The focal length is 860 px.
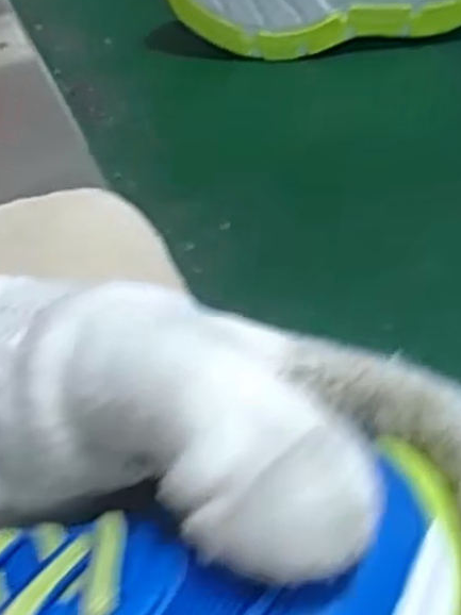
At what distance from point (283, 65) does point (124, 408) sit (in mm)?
324

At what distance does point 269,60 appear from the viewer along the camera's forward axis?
43.5 centimetres

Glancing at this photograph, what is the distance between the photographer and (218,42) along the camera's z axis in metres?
0.429

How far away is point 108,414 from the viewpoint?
15.2 cm

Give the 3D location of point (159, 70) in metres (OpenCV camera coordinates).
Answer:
(-0.037, -0.124, 0.440)

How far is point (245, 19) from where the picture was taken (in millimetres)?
424

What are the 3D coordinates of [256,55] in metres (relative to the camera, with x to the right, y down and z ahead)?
(0.013, -0.129, 0.433)

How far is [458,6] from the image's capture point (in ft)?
1.397

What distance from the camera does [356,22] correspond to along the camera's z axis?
1.392ft

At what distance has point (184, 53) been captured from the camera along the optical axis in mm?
437

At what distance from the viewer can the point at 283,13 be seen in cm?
42.0

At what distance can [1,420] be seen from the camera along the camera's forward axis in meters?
0.166

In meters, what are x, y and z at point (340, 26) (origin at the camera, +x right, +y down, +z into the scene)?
(0.055, -0.142, 0.424)
